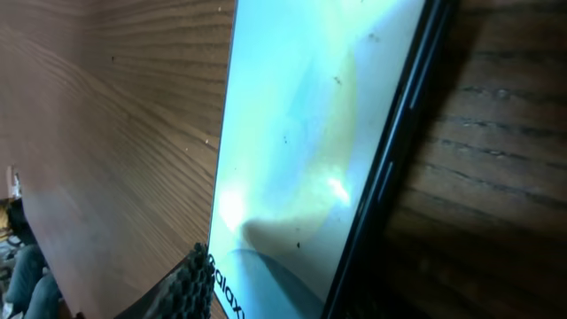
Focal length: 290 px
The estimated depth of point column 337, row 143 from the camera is 0.079 m.
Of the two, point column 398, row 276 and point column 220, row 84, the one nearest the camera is point column 398, row 276.
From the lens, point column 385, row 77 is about 0.069 m away.
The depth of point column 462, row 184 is 0.072 m.
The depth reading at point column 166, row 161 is 0.170 m.
